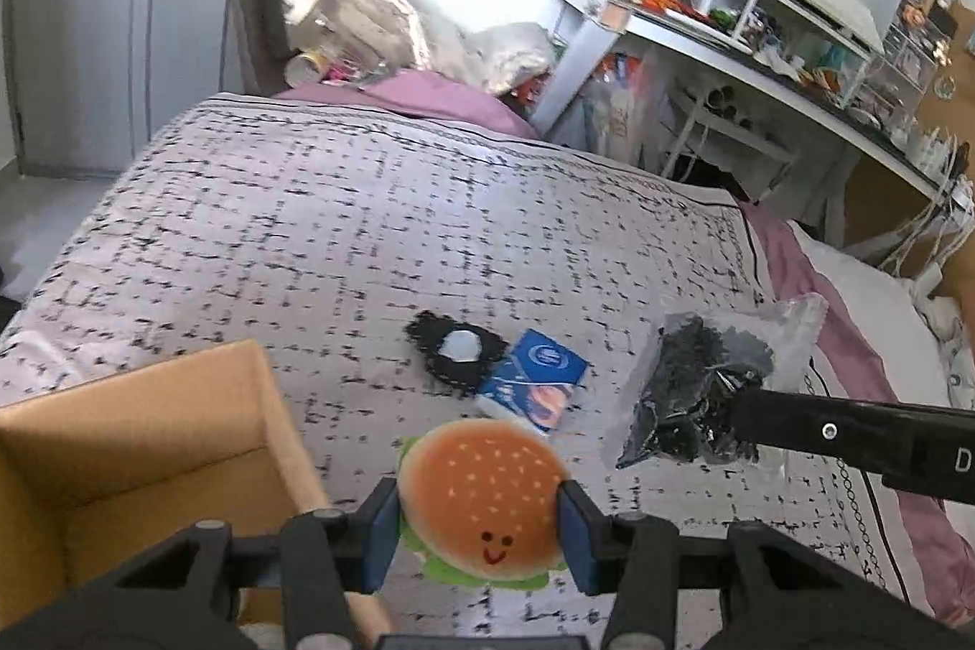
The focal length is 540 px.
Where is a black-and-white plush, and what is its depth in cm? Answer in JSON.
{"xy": [456, 348], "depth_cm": 36.7}
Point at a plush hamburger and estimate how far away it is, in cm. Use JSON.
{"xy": [484, 506], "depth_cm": 13.2}
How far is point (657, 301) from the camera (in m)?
0.49
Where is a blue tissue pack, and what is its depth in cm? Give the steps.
Pixel: (535, 384)
Endpoints: (497, 364), (569, 404)
Apparent span = √((569 − 497)² + (404 − 364)²) = 82 px
Real span ≈ 5.4 cm
Distance = focal length × real span ÷ apparent span = 540 × 5.4 ÷ 82 = 35.6 cm
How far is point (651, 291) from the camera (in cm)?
49.4
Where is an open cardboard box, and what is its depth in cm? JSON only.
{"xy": [129, 452], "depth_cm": 22.8}
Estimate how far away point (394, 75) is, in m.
0.73
